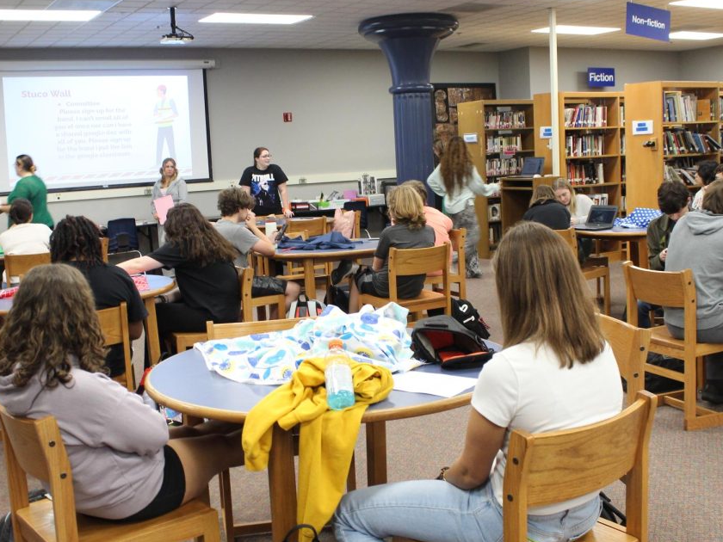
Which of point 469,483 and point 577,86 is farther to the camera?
point 577,86

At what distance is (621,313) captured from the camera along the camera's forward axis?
6984mm

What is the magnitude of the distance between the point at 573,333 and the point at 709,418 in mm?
2586

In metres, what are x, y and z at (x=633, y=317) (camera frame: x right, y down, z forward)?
(1.39, 0.24, 4.53)

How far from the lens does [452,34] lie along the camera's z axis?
37.5 ft

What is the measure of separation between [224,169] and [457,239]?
5726 mm

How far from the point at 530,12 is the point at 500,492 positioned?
875cm

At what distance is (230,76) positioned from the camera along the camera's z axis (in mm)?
11446

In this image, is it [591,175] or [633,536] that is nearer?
[633,536]

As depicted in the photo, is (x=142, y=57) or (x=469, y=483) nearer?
(x=469, y=483)

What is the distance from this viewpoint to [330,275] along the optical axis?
715cm

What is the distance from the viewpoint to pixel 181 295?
16.0 feet

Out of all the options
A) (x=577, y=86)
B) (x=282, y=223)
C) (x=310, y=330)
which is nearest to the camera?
(x=310, y=330)

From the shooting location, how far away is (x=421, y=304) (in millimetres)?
5643

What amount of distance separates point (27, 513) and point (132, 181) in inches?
352

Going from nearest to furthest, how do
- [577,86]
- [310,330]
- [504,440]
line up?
[504,440]
[310,330]
[577,86]

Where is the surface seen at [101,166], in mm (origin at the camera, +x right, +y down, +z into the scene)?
(-3219, -1293, 10732)

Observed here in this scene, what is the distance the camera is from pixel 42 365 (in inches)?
85.8

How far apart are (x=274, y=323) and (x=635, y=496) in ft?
4.80

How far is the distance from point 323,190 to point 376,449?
9.50 metres

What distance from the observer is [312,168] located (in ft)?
39.9

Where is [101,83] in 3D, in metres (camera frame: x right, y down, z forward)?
(-3.20, -2.31, 10.69)

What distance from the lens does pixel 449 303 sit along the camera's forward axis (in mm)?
5681
